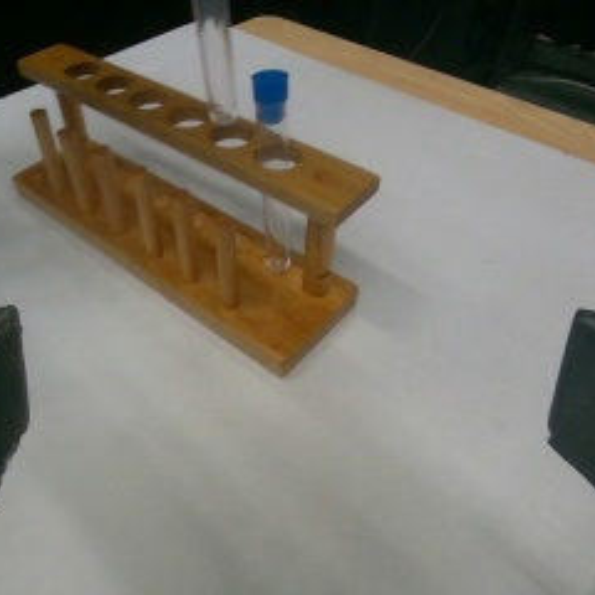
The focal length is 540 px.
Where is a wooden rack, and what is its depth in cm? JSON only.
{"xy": [192, 251], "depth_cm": 28.3}
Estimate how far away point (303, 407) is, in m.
0.26
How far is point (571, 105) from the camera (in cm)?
160.9
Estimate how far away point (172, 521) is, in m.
0.22
